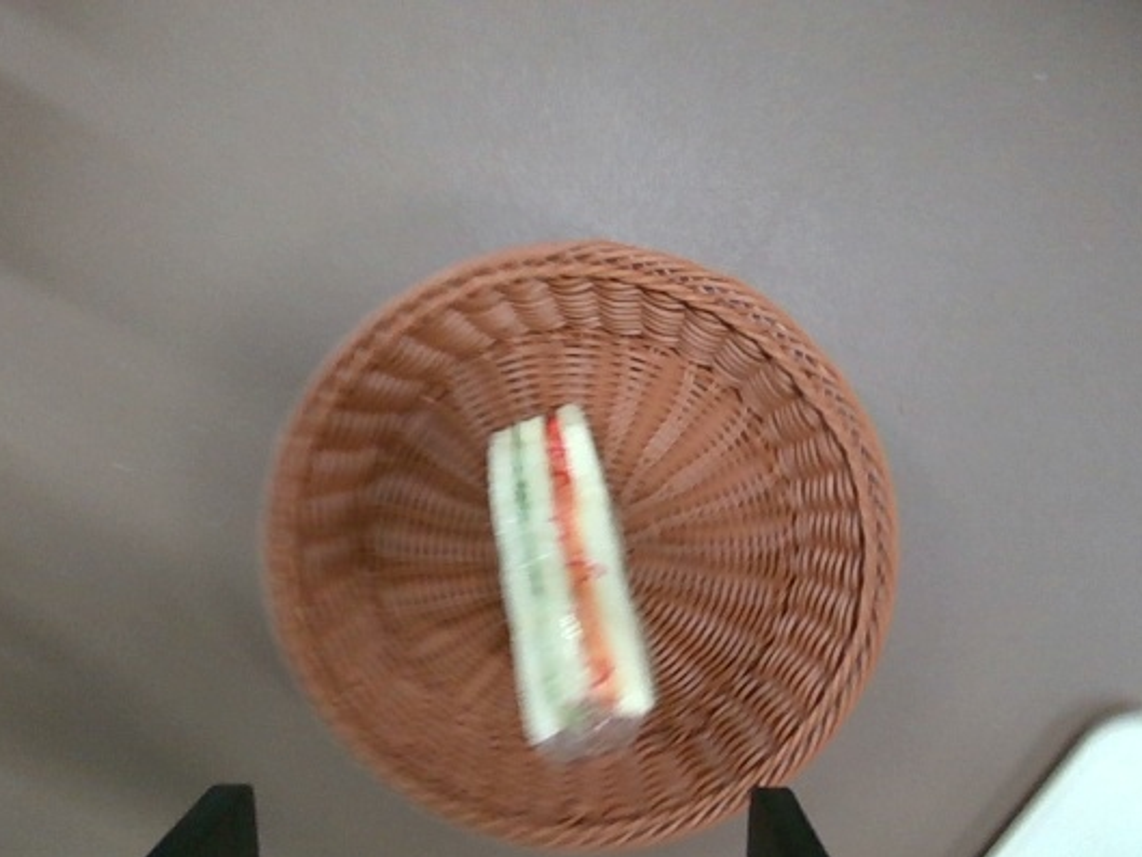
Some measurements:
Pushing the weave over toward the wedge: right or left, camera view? left
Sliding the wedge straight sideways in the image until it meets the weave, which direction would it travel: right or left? right
